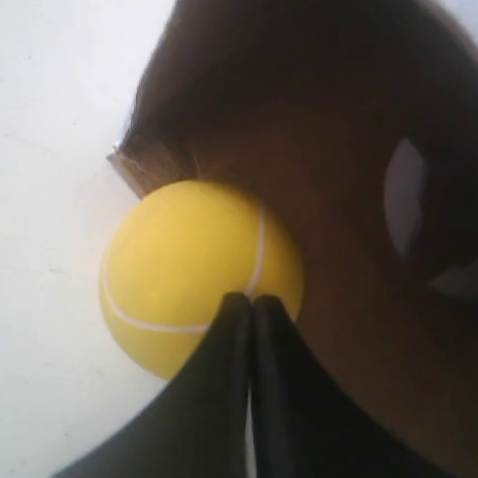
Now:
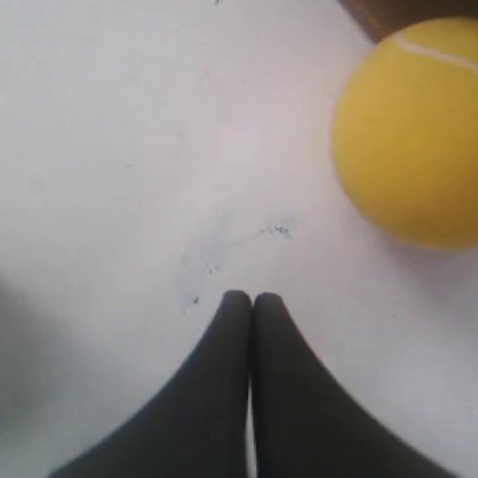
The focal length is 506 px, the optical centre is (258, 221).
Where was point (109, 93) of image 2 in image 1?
[19, 393]
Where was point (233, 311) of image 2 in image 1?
on the gripper
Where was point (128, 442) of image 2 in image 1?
on the gripper
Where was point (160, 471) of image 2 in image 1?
on the gripper
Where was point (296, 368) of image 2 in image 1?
on the gripper
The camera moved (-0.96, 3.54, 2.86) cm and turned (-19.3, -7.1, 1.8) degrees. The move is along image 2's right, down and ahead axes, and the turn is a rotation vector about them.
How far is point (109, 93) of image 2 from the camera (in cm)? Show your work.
Match in image 1: (19, 393)
Lens distortion: small
Corrected for the turn = (19, 393) rotated by (19.3, 7.1, -1.8) degrees = (105, 218)
Shift in y = 218 - 93 = 125 px
Pixels from centre = 218 - 221 = -3 px
Depth = (focal length * move down - pixels from centre * move ahead) / shift = (506 * 3.54 - (-3) * 2.86) / 125 = (1791.24 - (-8.58)) / 125 = 1799.82 / 125 = 14.4 cm
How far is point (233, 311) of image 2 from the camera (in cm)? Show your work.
Match in image 1: it moves with the camera, so can't triangulate
Estimated depth ~ 11.1 cm
